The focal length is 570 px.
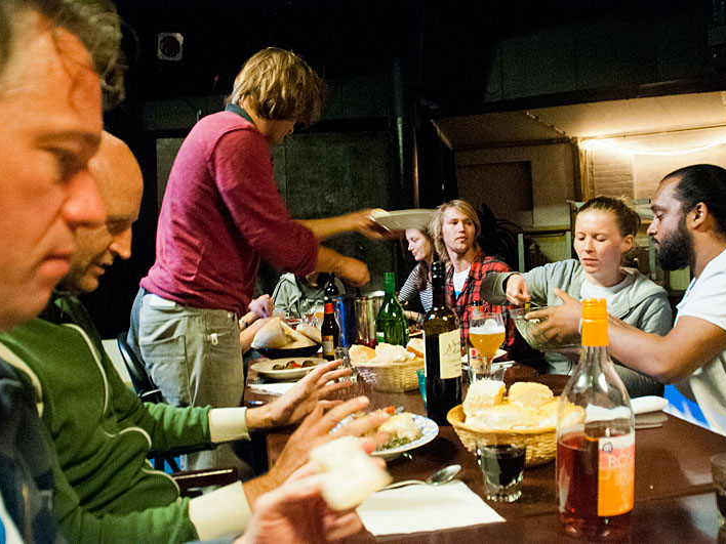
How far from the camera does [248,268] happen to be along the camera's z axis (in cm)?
217

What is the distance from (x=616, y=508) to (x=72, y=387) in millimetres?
878

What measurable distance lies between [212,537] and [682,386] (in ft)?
5.25

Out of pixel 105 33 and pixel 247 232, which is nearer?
pixel 105 33

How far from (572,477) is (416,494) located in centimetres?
26

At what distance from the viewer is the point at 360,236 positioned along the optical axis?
6.95m

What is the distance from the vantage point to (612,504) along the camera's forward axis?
2.59 feet

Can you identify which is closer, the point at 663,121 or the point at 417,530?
the point at 417,530

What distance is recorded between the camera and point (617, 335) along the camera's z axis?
5.56ft

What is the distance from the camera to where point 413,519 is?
85cm

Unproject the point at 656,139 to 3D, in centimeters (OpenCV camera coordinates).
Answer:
(549, -247, 1078)

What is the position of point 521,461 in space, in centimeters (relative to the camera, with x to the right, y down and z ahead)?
(26, 31, 93)

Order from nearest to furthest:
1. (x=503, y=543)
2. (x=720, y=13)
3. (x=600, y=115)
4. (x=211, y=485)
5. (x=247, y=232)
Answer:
1. (x=503, y=543)
2. (x=211, y=485)
3. (x=247, y=232)
4. (x=720, y=13)
5. (x=600, y=115)

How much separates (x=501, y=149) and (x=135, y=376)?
1018 centimetres

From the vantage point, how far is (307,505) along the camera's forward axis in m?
0.61

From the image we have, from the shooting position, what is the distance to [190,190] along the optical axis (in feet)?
6.56

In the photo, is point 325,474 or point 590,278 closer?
point 325,474

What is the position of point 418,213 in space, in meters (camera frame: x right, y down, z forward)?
(0.22, -0.23, 2.22)

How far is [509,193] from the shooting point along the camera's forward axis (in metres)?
11.5

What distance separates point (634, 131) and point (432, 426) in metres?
11.1

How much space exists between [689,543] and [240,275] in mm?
1635

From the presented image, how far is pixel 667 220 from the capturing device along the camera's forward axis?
2.06m

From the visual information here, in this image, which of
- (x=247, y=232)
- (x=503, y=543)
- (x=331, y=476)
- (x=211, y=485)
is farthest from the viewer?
(x=247, y=232)
